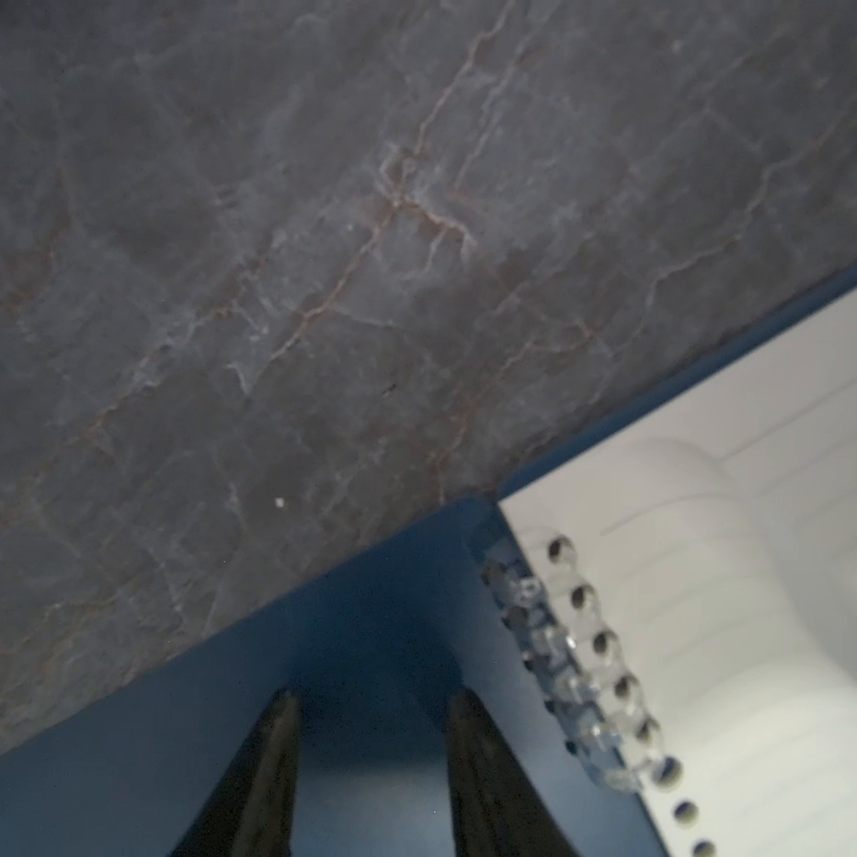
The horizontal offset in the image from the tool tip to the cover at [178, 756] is 1.6 in left.
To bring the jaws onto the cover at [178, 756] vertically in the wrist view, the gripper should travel 0.4 in down.
